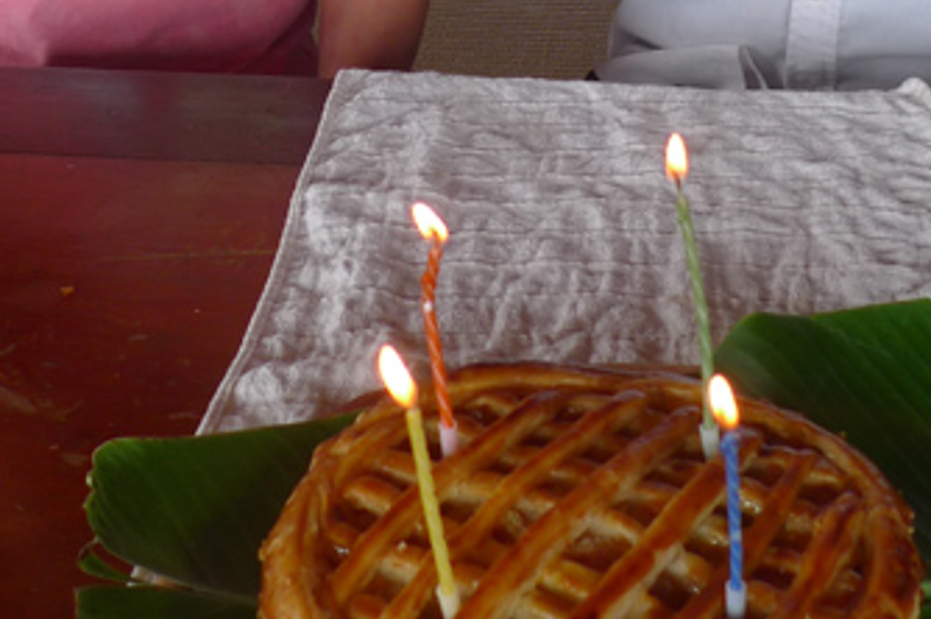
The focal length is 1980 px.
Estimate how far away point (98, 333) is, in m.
0.92
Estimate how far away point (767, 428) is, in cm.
73.7
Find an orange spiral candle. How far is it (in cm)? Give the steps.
Location: (433, 324)
Edges: (419, 202), (447, 453)
Apparent span = √((447 - 419)² + (453 - 202)²) = 253 px
Actual span ≈ 8.9 cm
Depth = focal length · actual span / apparent span = 1980 · 8.9 / 253 = 69.7 cm
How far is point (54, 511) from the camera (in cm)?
80.9
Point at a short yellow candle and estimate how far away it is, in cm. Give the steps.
Location: (422, 475)
Edges: (388, 344), (452, 617)
Apparent span = √((452 - 388)² + (617 - 344)²) = 280 px
Actual span ≈ 9.1 cm
Depth = focal length · actual span / apparent span = 1980 · 9.1 / 280 = 64.3 cm
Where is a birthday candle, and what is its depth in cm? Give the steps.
Location: (695, 283)
Edges: (675, 135), (712, 458)
Apparent span = √((712 - 675)² + (458 - 135)²) = 325 px
Actual span ≈ 11.4 cm
Depth = focal length · actual span / apparent span = 1980 · 11.4 / 325 = 69.5 cm
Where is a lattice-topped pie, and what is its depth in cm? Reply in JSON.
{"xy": [592, 612], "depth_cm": 64.0}
